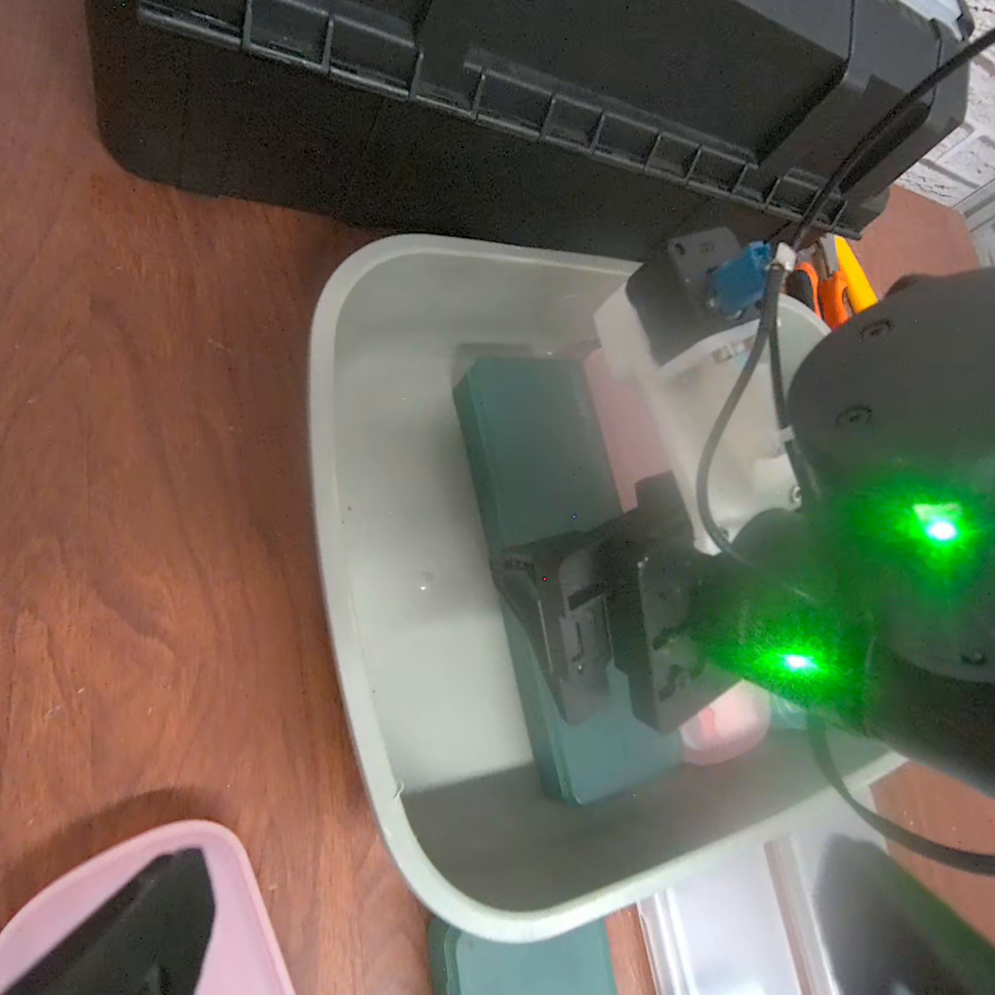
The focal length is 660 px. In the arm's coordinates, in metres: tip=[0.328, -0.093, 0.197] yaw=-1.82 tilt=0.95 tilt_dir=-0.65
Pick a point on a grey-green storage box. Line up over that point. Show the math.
Grey-green storage box: pixel (331, 461)
Where the gripper would land: (280, 814)
Gap right in the picture ≈ -0.008 m (as if seen from straight overhead; perspective puts the point's pixel right of the landing spot)
Gap up in the picture ≈ 0.108 m
Picture right, in the arm's axes = (cos(yaw), sin(yaw)) = (cos(-1.82), sin(-1.82)) = (-0.247, -0.969)
Picture up, in the arm's axes = (-sin(yaw), cos(yaw)) = (0.969, -0.247)
Move = gap right × picture right + gap up × picture up = -0.008 × (-0.247, -0.969) + 0.108 × (0.969, -0.247) = (0.107, -0.019) m
New position = tip + move = (0.328, -0.093) + (0.107, -0.019) = (0.435, -0.112) m
Distance to move = √(0.107² + (-0.019)²) = 0.109 m
Already lined up (within 0.02 m)? 0.109 ≥ 0.02, so no
